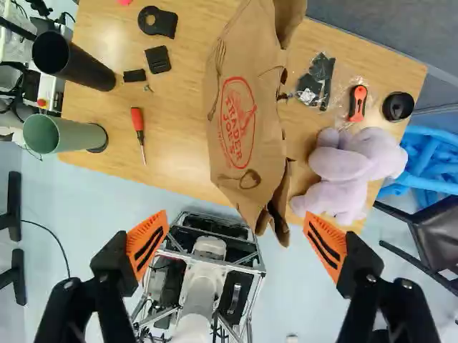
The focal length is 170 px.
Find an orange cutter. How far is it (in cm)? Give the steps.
Position in the image: (358, 102)
Endpoints: (354, 122), (359, 85)
Size in pixels = sqrt((359 - 354)^2 + (122 - 85)^2) = 37 px
Actual size ≈ 10.8 cm
Distance from the camera = focal length * actual size / size in pixels = 170 * 10.8 / 37 = 49.6 cm
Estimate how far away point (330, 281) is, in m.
1.48
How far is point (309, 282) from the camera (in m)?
1.48
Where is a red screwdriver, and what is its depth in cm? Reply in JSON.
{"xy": [137, 118], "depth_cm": 50.1}
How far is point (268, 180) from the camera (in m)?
0.27
